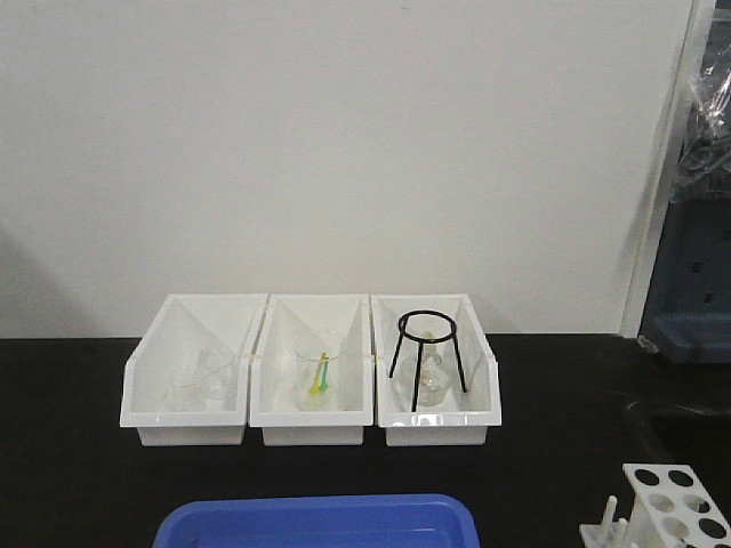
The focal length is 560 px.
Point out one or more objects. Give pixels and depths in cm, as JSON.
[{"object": "black metal tripod stand", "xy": [403, 321], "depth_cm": 88.8}, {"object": "black lab sink", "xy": [636, 418], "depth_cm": 78.5}, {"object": "plastic bag of pegs", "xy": [701, 174], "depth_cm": 78.1}, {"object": "glass flask under tripod", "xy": [427, 383], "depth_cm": 82.0}, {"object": "yellow green plastic spoons", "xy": [321, 384], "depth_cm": 81.8}, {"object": "glass beakers in left bin", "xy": [191, 383], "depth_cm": 85.3}]
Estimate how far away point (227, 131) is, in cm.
84.0
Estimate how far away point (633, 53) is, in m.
0.806
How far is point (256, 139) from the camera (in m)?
0.846
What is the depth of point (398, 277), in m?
0.944
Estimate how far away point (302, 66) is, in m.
0.806
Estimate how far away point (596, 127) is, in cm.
85.4
